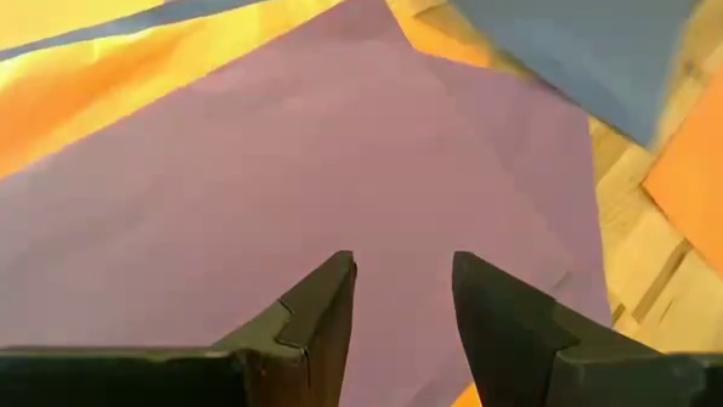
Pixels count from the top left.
Looking at this photo, what's the depth of the spot at (x=672, y=109)? Report lengths in inches. Format: JSON
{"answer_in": 13.2}
Looking at this photo, what's the depth of the spot at (x=434, y=386)? Report lengths in inches. Format: JSON
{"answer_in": 8.6}
Looking at this photo, what's the depth of the spot at (x=435, y=156)? Report lengths in inches. Format: JSON
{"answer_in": 10.0}
Looking at this photo, what's the depth of the spot at (x=154, y=324)? Report lengths in inches. Format: JSON
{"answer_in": 7.3}
Looking at this photo, what's the depth of the spot at (x=168, y=204)? Report lengths in inches. Format: JSON
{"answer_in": 7.9}
